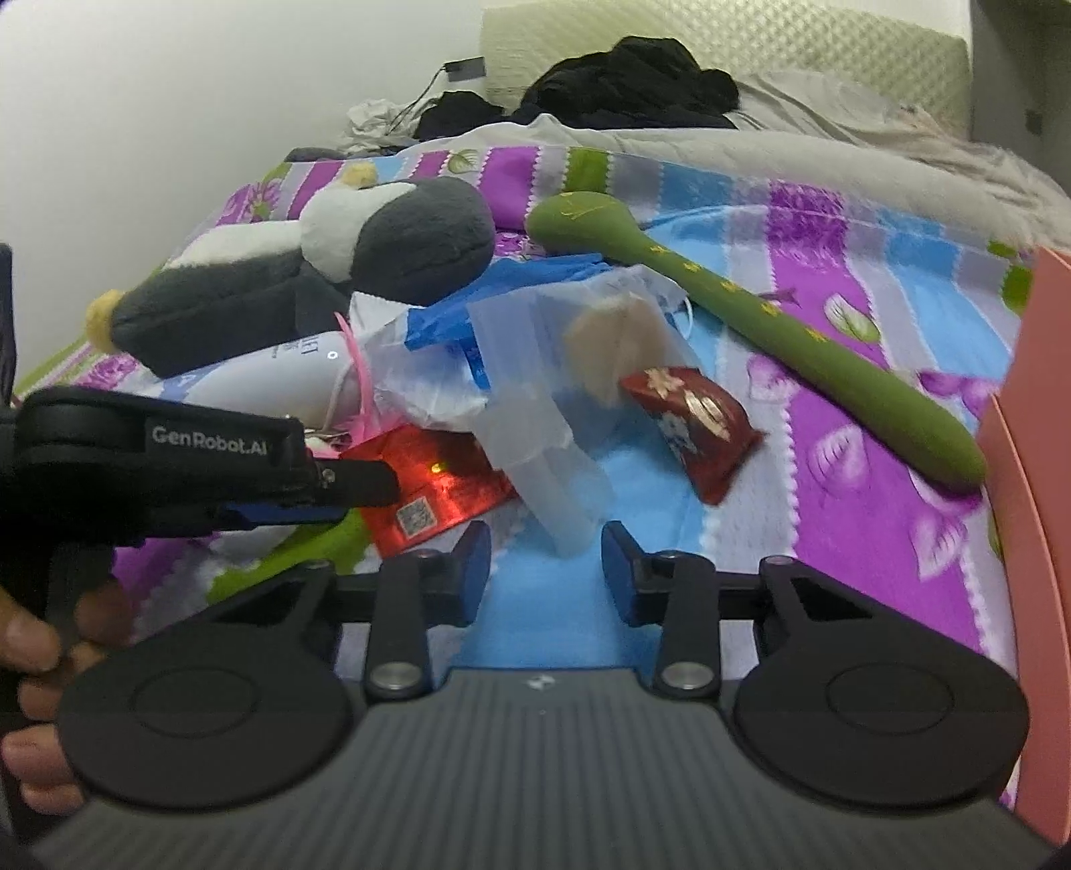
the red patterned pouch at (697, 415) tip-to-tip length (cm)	6
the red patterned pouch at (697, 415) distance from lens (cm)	20
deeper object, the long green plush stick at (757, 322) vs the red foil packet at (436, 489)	long green plush stick
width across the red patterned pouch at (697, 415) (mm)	35
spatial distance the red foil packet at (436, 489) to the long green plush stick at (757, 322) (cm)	21
